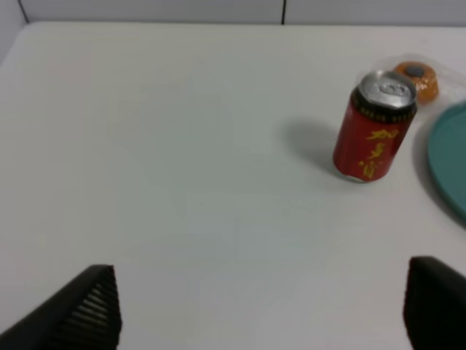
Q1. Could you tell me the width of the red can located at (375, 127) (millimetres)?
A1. approximately 62 mm

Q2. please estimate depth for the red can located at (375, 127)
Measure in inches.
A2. approximately 16.8 in

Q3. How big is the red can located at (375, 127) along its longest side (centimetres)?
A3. approximately 12.0 cm

